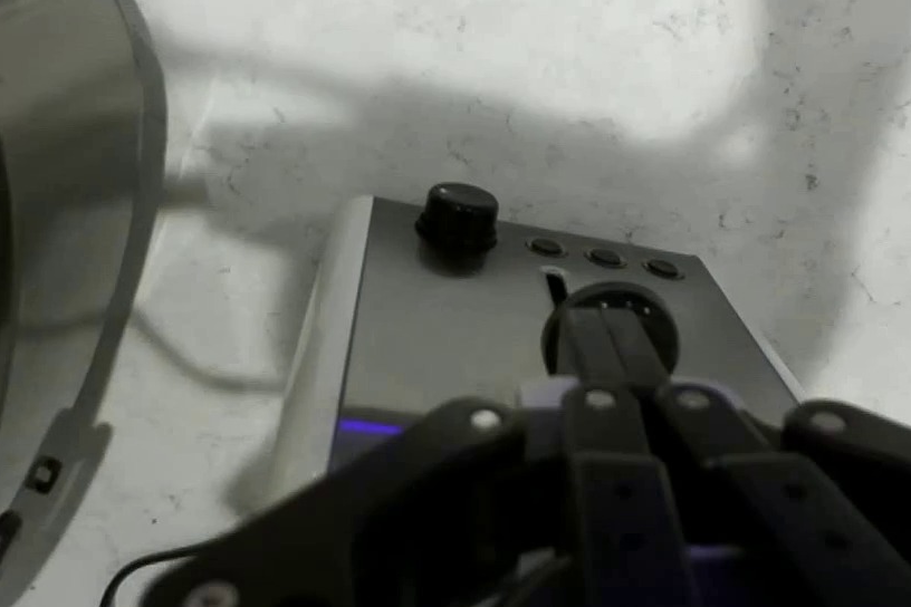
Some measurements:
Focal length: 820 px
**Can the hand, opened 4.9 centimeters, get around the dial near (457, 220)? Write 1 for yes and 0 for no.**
1

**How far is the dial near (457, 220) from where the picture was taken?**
28 centimeters

